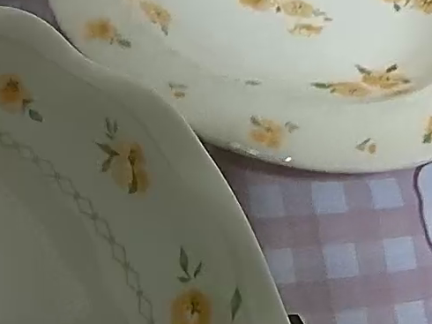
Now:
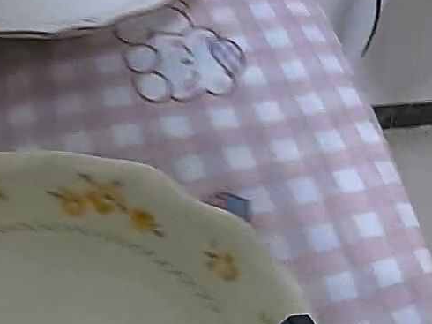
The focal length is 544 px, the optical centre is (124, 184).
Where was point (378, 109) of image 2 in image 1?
out of view
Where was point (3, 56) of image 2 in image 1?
out of view
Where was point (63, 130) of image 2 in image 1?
out of view
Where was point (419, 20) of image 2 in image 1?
out of view
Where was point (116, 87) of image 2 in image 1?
out of view
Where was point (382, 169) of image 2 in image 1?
out of view
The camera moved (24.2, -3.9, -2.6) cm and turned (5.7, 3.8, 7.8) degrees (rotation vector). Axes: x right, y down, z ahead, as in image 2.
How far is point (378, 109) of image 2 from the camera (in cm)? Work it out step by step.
Match in image 1: out of view, so can't triangulate
Estimated depth ~ 107.7 cm
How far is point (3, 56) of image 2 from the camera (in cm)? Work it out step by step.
Match in image 1: out of view, so can't triangulate
Estimated depth ~ 29.1 cm
